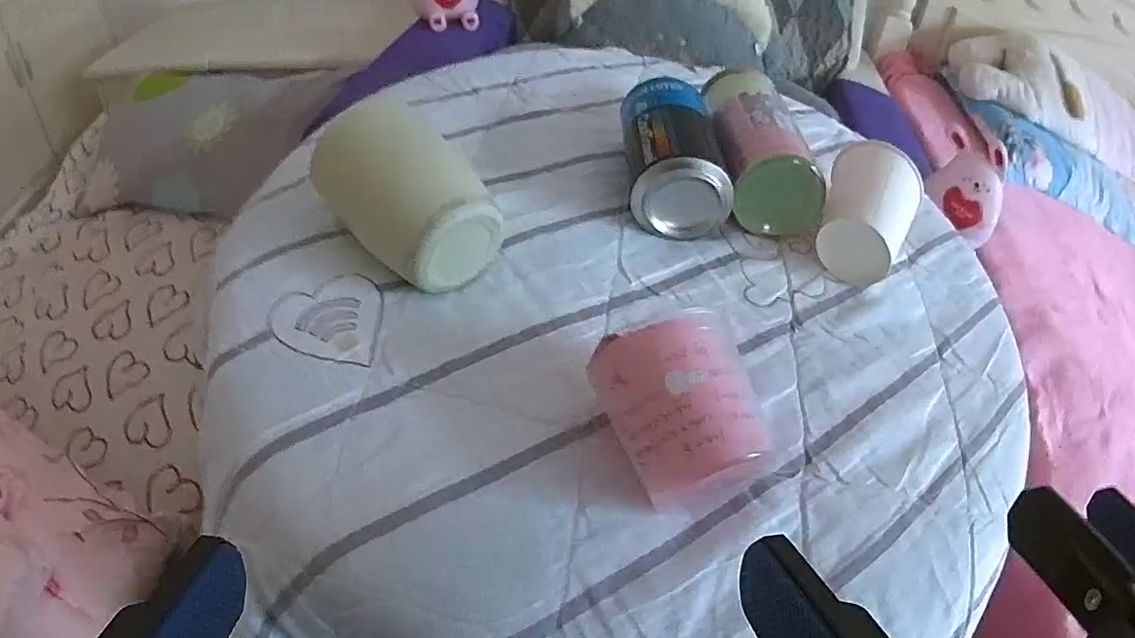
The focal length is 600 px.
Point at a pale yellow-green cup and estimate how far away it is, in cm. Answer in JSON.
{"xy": [412, 200], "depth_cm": 28.8}
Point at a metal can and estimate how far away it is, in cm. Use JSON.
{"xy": [683, 195], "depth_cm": 33.0}
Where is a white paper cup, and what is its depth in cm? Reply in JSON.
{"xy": [872, 200], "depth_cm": 30.6}
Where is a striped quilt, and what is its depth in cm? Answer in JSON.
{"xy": [429, 499], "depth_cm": 25.1}
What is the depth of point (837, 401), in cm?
28.0
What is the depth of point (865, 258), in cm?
31.5
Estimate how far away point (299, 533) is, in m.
0.25
